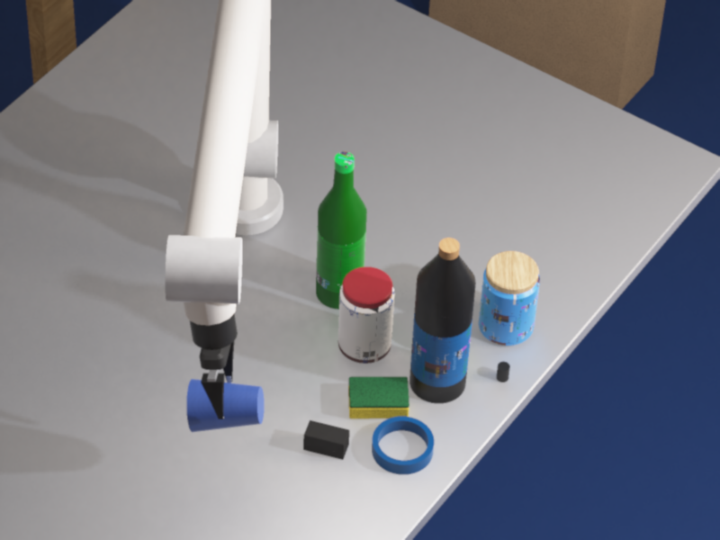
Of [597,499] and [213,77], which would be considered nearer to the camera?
[213,77]

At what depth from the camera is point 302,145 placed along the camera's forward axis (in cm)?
409.4

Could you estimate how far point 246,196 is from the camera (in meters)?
3.914

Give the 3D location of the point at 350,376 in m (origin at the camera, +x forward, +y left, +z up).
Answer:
(3.752, 0.015, -0.166)

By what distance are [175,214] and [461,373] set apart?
595 mm

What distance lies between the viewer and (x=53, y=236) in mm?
3934

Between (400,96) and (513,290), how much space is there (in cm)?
60.3

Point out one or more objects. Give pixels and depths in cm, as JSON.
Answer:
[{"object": "bottle", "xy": [339, 232], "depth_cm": 371.5}, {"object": "cup", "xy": [236, 407], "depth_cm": 346.9}]

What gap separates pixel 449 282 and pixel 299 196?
21.48 inches

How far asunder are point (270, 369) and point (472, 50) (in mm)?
819

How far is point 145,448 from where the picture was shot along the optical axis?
11.955ft

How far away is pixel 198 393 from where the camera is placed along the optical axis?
3.476 m

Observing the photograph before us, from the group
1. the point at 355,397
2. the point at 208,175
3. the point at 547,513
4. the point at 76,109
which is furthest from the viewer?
the point at 547,513

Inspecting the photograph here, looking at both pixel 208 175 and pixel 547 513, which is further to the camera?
pixel 547 513

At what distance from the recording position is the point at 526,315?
12.330 feet

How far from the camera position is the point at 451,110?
4.164 metres

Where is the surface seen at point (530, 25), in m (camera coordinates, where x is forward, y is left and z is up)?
(5.335, -0.377, 0.540)

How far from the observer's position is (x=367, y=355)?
3751 mm
